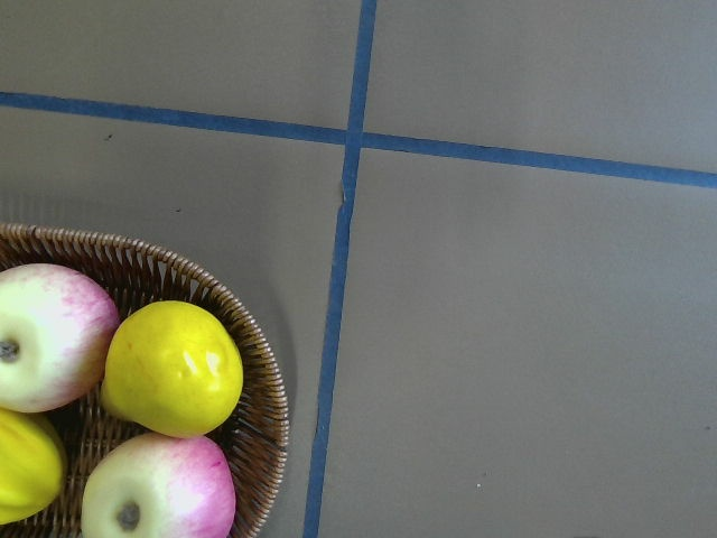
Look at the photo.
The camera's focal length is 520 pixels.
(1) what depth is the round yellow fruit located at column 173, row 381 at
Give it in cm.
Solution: About 26.6 cm.
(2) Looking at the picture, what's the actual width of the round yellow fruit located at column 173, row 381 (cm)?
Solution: About 7.2 cm.
